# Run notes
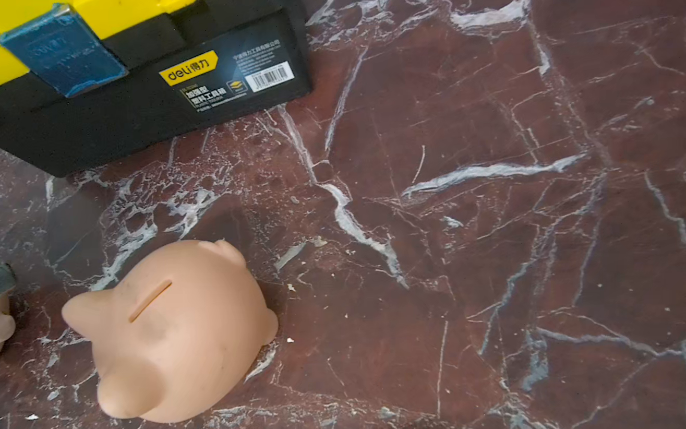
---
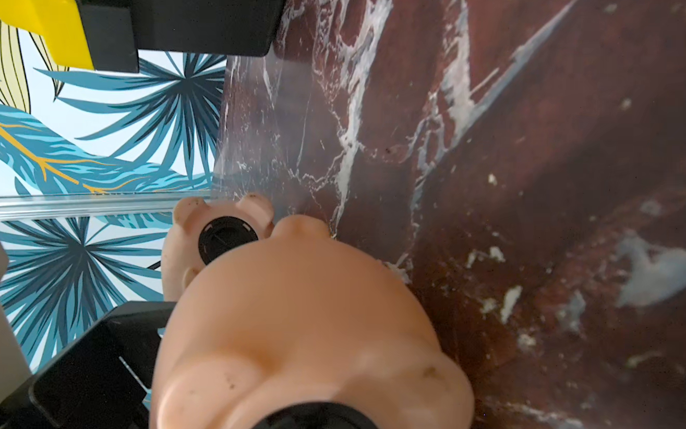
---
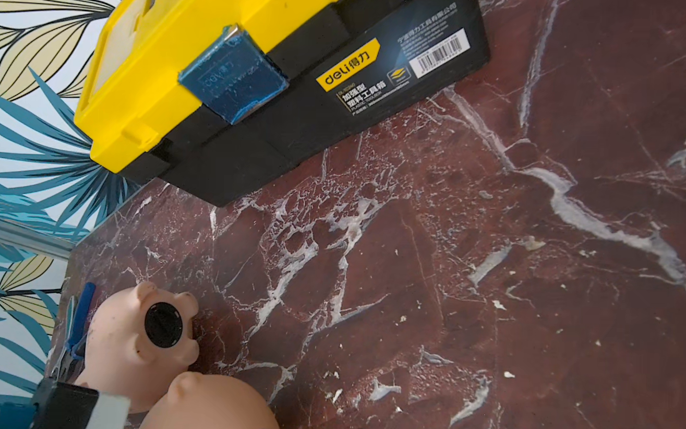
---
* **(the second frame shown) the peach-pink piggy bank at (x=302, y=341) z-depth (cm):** 9
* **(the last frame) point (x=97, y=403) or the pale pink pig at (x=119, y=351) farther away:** pale pink pig at (x=119, y=351)
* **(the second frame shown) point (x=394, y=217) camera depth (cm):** 16
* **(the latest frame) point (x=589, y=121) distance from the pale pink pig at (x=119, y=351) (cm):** 41
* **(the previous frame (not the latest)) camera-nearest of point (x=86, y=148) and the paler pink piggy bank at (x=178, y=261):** paler pink piggy bank at (x=178, y=261)
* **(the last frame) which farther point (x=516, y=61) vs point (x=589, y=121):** point (x=516, y=61)
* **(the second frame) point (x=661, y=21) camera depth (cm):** 8
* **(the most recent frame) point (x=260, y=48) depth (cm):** 25
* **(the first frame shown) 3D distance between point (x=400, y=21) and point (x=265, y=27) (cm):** 15
